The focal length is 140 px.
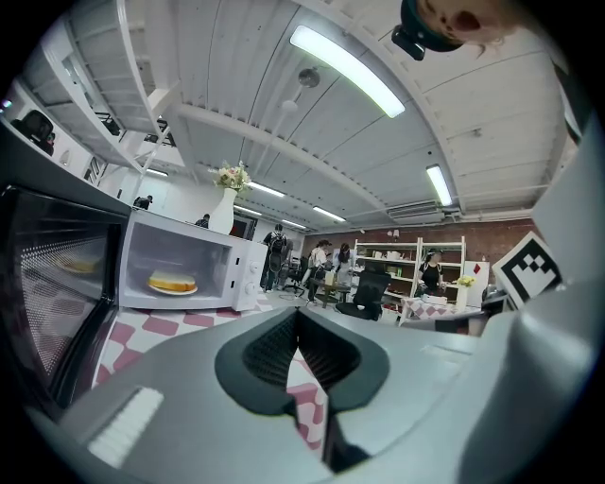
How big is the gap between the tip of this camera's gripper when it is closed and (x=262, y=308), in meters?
0.51

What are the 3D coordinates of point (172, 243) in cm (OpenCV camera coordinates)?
(-51.0, 1.6, 46.5)

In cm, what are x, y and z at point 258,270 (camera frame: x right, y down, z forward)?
(-13.9, 10.8, 47.2)

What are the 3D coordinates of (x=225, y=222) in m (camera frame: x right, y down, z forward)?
(-0.307, -0.070, 0.556)

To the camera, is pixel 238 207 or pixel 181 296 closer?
pixel 181 296

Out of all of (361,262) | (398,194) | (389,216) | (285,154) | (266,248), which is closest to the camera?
(266,248)

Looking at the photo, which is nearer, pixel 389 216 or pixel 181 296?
pixel 181 296

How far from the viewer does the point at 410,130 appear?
1.36 m

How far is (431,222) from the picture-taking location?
116.60 inches

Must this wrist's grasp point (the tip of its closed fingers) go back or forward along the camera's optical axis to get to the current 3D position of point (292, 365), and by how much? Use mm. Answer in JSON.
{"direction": "forward", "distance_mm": 139}

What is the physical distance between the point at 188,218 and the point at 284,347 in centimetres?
482.9

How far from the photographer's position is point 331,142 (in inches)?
80.77

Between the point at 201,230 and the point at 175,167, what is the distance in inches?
189.56

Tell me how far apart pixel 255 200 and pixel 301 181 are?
206.9 centimetres

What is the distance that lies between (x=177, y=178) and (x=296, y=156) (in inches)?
152.84

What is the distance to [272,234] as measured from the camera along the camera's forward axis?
3342 mm

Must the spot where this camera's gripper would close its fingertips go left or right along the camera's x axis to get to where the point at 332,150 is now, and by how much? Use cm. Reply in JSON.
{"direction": "right", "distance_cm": 57.7}

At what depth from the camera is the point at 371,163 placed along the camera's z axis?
7.400 feet

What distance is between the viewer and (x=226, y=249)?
1.466 ft

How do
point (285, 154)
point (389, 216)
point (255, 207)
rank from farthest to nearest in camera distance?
point (255, 207) → point (389, 216) → point (285, 154)

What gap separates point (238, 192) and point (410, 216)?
3.99 meters

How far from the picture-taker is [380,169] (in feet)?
7.71

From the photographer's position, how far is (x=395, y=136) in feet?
5.10

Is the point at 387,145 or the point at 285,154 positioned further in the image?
the point at 285,154

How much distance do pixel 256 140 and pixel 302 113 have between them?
34.86 inches

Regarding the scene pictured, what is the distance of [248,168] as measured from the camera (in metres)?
3.33

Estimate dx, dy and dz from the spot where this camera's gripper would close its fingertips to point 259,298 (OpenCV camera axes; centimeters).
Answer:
(-20.1, 23.5, 54.4)
